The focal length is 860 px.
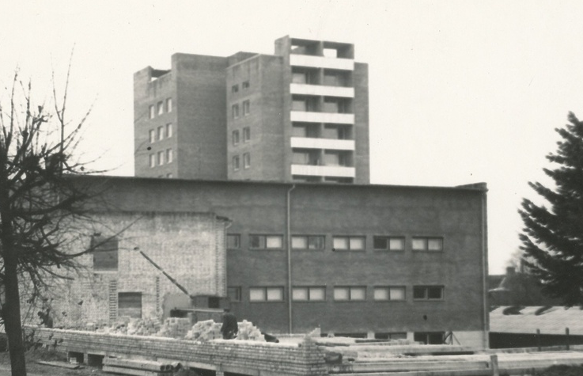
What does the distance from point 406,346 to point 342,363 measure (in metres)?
6.18

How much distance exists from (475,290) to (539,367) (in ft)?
84.5

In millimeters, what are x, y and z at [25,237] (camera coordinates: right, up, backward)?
(-3146, -589, -10111)

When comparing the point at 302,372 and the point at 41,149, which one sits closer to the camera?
the point at 41,149

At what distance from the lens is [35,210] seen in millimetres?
10349

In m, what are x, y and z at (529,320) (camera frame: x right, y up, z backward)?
(15.61, -8.67, -56.45)

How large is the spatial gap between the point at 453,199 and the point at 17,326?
44515mm

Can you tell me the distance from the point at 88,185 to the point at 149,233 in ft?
106

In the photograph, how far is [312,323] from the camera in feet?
157

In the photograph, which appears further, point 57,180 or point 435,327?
point 435,327

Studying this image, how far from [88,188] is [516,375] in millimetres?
18775

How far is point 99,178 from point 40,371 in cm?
2131

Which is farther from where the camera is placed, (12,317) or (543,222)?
(543,222)

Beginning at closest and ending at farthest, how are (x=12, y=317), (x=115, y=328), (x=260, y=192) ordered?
1. (x=12, y=317)
2. (x=115, y=328)
3. (x=260, y=192)

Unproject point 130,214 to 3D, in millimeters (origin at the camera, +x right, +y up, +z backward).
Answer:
(-7946, -1324, -42187)

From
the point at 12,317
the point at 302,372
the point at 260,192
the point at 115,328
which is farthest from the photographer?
the point at 260,192

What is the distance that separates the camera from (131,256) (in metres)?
42.9

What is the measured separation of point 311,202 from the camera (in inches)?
1929

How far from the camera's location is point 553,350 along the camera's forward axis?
33817 millimetres

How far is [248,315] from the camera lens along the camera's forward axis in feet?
153

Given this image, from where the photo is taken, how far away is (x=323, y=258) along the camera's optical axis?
48.8 metres

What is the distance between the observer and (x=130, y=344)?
31.9 metres

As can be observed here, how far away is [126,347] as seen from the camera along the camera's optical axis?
3203 cm
